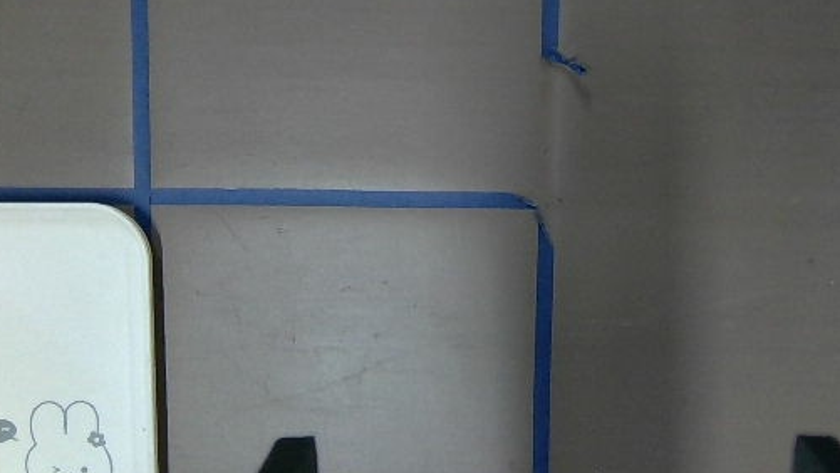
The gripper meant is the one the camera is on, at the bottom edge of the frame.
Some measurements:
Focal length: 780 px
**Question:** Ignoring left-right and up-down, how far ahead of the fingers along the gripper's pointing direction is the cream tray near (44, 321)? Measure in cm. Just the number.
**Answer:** 29.9

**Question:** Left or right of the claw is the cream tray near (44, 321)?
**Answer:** left

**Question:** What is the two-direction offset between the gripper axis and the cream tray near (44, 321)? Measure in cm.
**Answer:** left by 28.7; down by 6.4

